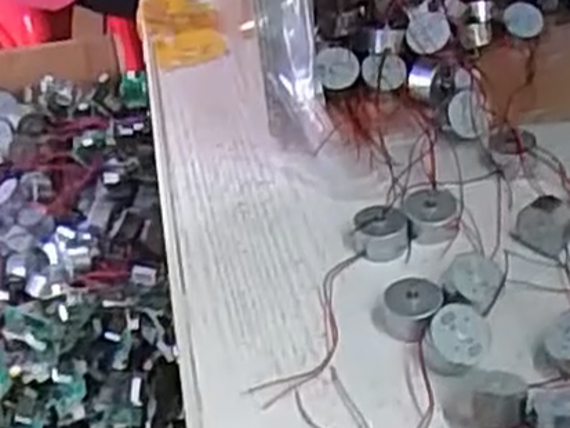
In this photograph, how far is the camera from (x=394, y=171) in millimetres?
442

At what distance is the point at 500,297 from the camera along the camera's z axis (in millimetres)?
372

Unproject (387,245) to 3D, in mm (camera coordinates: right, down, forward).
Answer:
(44, 13, 412)

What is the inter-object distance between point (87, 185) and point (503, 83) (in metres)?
0.36

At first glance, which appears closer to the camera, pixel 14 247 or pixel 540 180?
pixel 540 180

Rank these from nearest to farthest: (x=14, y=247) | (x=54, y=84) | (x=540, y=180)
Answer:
(x=540, y=180), (x=14, y=247), (x=54, y=84)

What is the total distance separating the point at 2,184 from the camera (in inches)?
28.69

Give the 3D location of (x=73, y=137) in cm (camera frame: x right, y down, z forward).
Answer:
(-16.0, -6.0, 76.2)

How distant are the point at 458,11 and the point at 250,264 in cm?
20.1

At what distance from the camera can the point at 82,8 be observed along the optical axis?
1383 mm

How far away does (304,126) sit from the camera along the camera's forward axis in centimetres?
45.7

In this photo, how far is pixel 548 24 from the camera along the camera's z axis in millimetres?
543

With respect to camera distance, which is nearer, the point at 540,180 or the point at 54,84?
the point at 540,180

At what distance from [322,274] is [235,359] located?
0.06 meters

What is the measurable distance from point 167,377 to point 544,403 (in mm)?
285

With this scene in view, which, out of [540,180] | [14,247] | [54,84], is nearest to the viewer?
[540,180]

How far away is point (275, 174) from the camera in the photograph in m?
0.47

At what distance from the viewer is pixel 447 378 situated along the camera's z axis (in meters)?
0.35

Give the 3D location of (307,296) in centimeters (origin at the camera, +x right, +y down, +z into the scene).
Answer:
(1.0, 3.4, 40.1)

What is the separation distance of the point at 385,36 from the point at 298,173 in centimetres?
9.0

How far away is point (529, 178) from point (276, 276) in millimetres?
132

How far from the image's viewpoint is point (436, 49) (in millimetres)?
486
